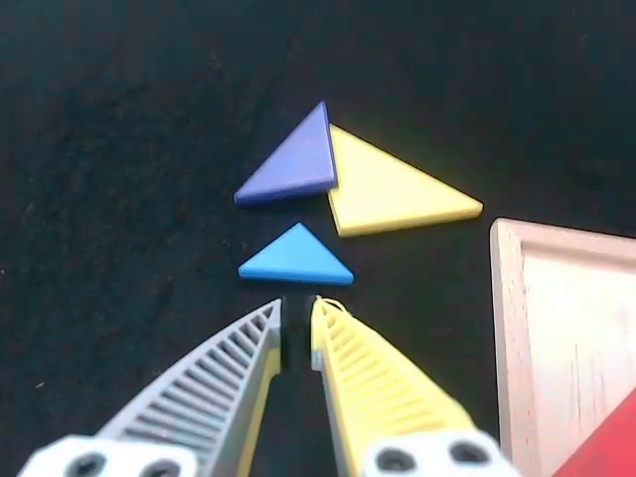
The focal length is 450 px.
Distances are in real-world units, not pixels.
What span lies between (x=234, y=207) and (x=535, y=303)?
5.50 inches

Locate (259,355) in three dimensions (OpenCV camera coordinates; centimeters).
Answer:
(-1.1, 2.9, 10.7)

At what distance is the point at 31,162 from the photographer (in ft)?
0.72

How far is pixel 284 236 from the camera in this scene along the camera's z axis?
0.20m

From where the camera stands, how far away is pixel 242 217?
0.21m

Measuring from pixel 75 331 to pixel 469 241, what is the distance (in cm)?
17.4

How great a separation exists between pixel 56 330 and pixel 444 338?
0.515ft

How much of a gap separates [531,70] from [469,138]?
7.2cm

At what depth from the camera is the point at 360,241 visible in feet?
0.68

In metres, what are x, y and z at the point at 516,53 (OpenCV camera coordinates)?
(0.127, -0.109, 0.275)

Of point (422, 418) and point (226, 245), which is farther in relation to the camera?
point (226, 245)

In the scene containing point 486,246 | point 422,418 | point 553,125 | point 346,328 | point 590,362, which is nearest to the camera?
point 422,418

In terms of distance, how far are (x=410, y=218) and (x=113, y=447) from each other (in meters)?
0.16

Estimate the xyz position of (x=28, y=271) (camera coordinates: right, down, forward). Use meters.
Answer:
(-0.118, 0.017, 0.193)

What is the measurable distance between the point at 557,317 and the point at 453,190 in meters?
0.07

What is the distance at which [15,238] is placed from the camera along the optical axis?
200 millimetres

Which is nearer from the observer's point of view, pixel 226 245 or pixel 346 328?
pixel 346 328

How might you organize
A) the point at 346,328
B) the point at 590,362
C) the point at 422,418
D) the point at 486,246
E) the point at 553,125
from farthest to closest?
the point at 553,125 → the point at 486,246 → the point at 590,362 → the point at 346,328 → the point at 422,418

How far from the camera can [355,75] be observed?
26.0 cm

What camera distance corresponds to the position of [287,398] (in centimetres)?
17.3

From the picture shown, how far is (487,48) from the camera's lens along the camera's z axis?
0.28 m

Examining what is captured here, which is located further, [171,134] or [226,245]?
[171,134]

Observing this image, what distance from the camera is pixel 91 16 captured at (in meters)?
0.27
